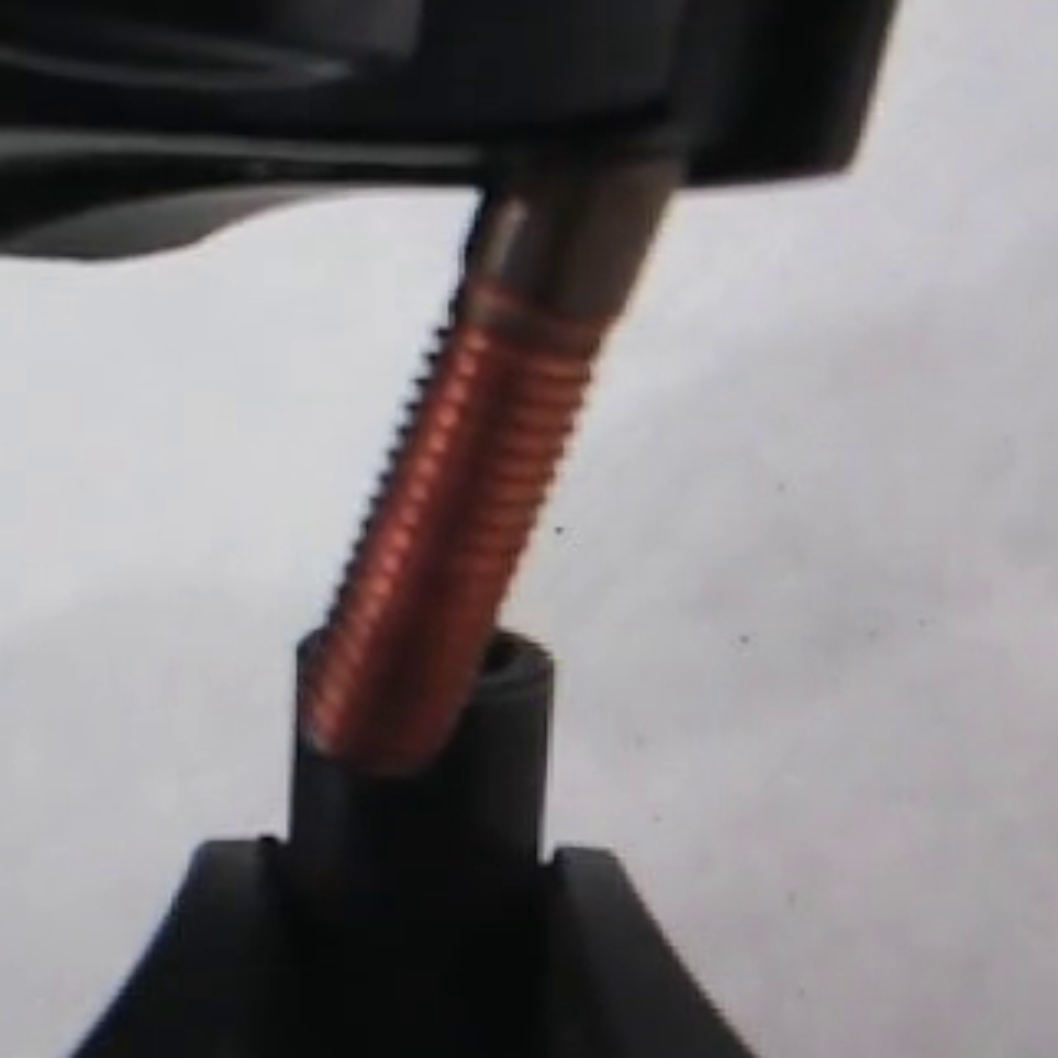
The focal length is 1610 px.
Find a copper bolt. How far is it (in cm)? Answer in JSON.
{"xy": [561, 242], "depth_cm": 8.3}
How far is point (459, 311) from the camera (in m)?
0.087
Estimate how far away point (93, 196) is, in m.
0.115
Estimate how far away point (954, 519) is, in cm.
27.4
